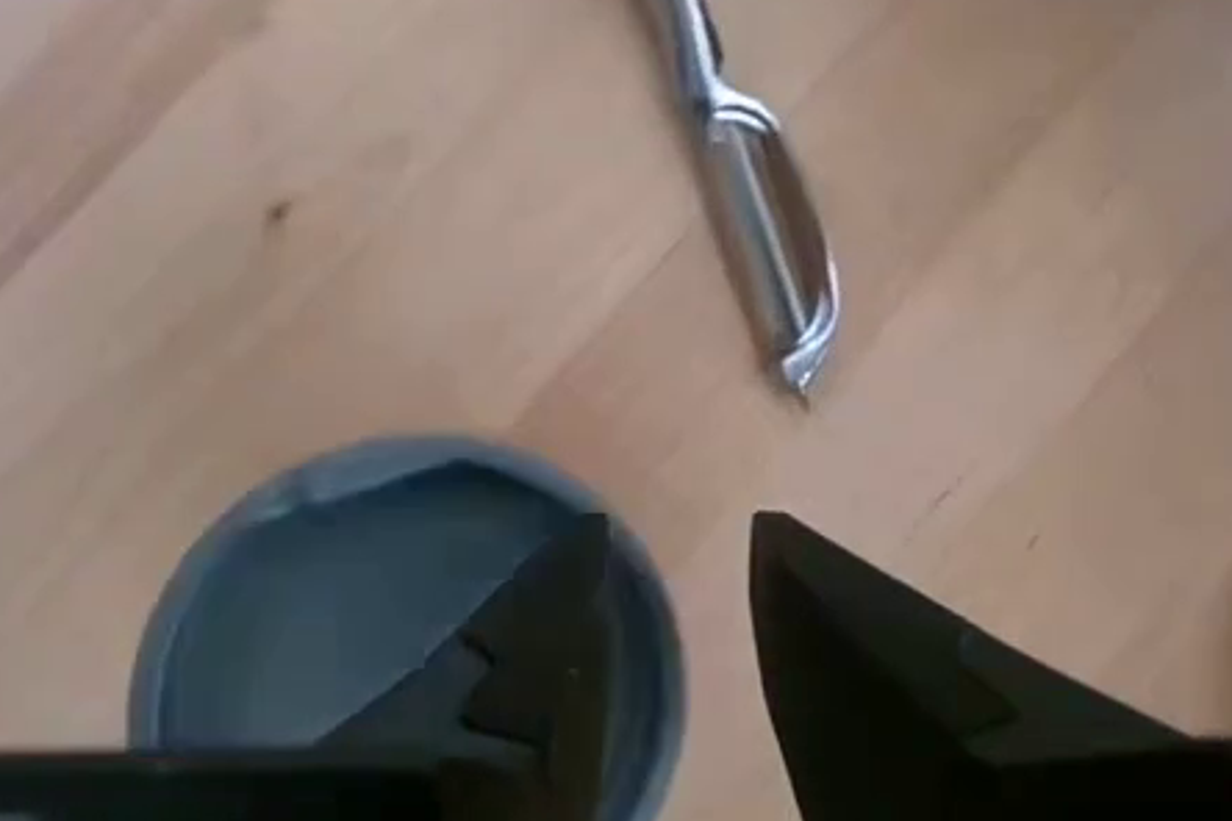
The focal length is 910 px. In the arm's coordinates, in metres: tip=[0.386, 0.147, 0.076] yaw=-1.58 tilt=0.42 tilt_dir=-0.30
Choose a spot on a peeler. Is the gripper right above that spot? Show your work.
Peeler: at (764, 217)
Going straight down, the gripper lands at: (602, 516)
Gap right in the image ≈ 0.031 m
Gap up in the image ≈ 0.061 m
Image right, in the arm's axes = (cos(yaw), sin(yaw)) = (cos(-1.58), sin(-1.58)) = (-0.009, -1.000)
Image up, in the arm's axes = (-sin(yaw), cos(yaw)) = (1.000, -0.009)
Move = gap right · image right + gap up · image up = 0.031 · (-0.009, -1.000) + 0.061 · (1.000, -0.009) = (0.061, -0.032) m
Target = tip + move = (0.386, 0.147) + (0.061, -0.032) = (0.447, 0.115) m
Length of the move = √(0.061² + (-0.032)²) = 0.069 m
Lined up (within 0.02 m)? 0.069 ≥ 0.02, so no
